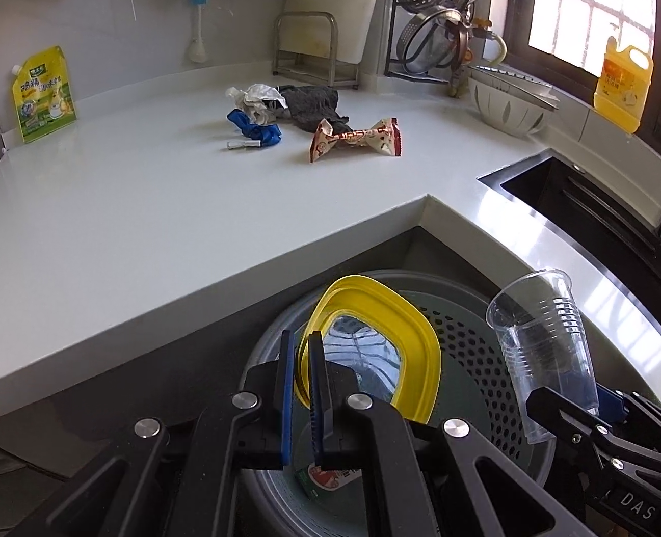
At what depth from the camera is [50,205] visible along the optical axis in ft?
0.70

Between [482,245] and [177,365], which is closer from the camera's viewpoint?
[177,365]

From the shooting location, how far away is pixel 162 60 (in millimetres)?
481

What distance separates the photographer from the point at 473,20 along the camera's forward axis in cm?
54.0

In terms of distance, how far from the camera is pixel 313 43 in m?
0.53

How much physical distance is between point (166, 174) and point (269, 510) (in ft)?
0.97

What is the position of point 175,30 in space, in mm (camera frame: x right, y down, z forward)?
(-312, -502, 454)

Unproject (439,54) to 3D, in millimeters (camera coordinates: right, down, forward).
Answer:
(260, -476, 555)

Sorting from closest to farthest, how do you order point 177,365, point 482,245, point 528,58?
point 177,365, point 482,245, point 528,58

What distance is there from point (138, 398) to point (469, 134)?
576mm

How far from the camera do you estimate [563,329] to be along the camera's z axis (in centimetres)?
14.1

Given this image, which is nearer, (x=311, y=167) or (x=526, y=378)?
(x=526, y=378)

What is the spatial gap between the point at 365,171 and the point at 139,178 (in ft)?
0.74

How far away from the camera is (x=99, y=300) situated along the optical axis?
152 millimetres

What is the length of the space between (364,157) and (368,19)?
1.149 feet

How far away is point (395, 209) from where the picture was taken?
0.26 m

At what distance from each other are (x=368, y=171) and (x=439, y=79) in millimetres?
473

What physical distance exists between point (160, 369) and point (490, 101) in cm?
65.5

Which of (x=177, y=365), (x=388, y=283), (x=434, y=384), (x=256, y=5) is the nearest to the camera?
(x=434, y=384)

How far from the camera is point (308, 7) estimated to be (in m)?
0.50

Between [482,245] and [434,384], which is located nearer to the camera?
[434,384]

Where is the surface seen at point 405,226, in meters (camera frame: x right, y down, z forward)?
(0.072, -0.039, 0.289)

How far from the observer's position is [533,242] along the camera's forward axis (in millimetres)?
251
